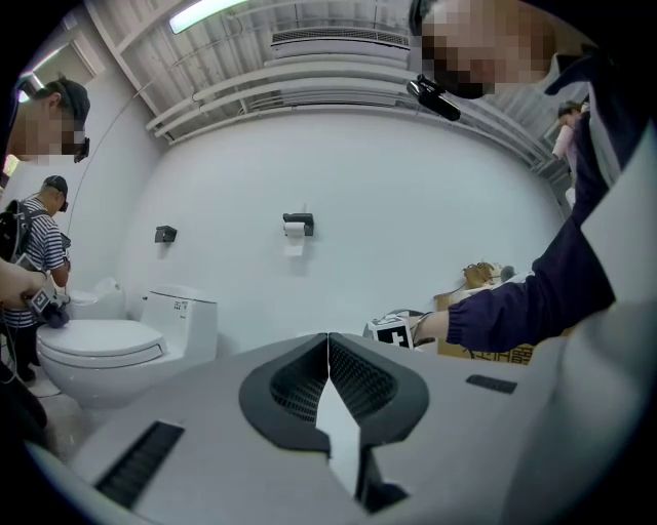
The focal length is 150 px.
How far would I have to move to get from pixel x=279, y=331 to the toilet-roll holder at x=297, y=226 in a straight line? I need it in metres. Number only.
0.577
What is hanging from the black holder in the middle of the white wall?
A roll of white toilet paper is hanging from the black holder.
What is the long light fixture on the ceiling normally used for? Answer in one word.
Lighting
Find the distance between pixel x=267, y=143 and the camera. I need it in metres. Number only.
1.142
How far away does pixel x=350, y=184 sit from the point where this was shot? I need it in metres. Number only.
0.991
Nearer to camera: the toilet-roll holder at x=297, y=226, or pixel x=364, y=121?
toilet-roll holder at x=297, y=226
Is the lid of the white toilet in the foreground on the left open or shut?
The toilet lid is shut.
